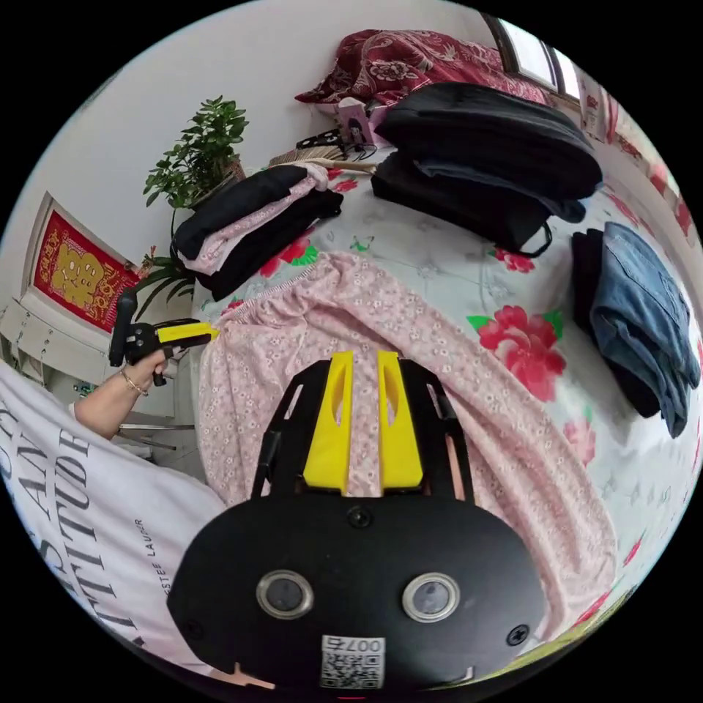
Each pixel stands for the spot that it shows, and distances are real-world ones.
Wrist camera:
dist the spot at (286, 258) to the spot at (460, 378)	35 centimeters
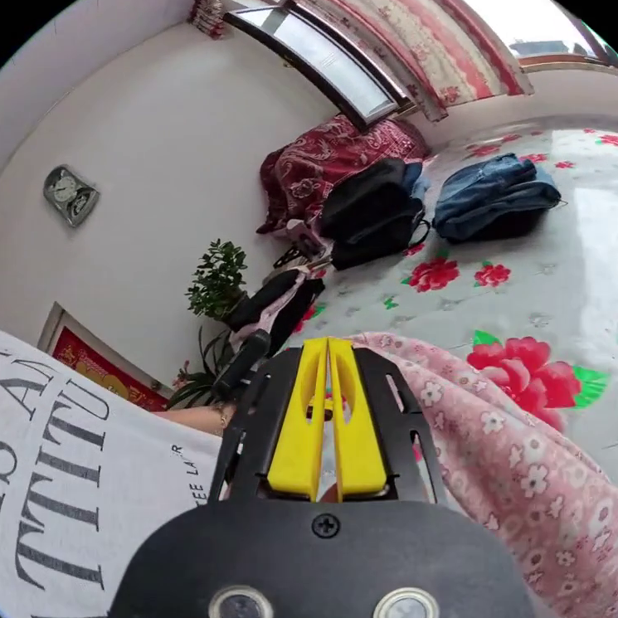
dist the spot at (295, 325) to the spot at (187, 337)	84 centimeters
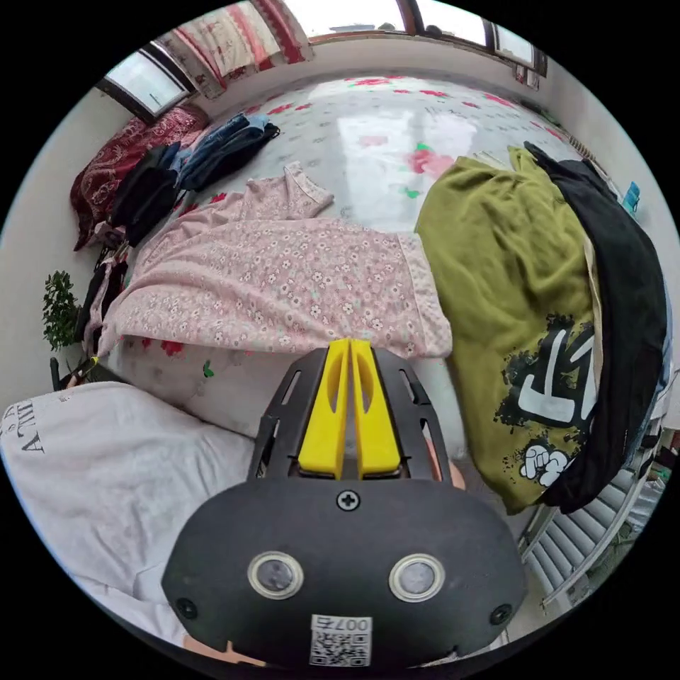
dist the spot at (462, 276) to the spot at (429, 506)	25 centimeters
